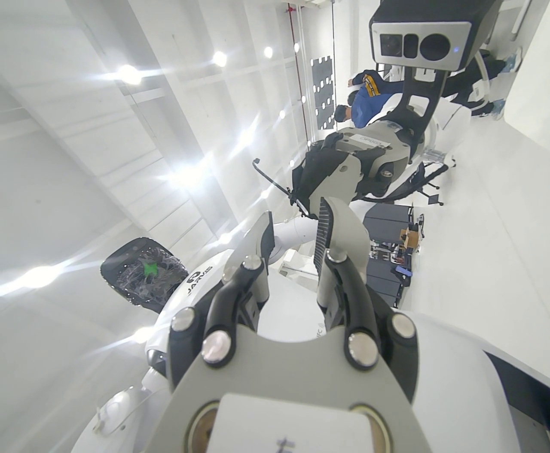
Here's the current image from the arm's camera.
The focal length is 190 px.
Query: I want the depth gap: how far behind the surface at <116, 266> is the surface at <239, 22>? No need to be exact.
Result: 12 feet
Query: I want the depth gap: how far behind the surface at <124, 142> is the surface at <302, 39>? No need to be exact.
Result: 8 feet
Query: I want the depth gap: how far behind the surface at <176, 28> is the surface at <340, 41>? No need to be exact.
Result: 6 feet
Query: How long would a straight line from the surface at <116, 266> to the surface at <239, 22> be? No need to be exact.
Result: 18 feet
Query: Find the depth of the surface at <107, 351>. No need to be exact.
Result: 9 feet
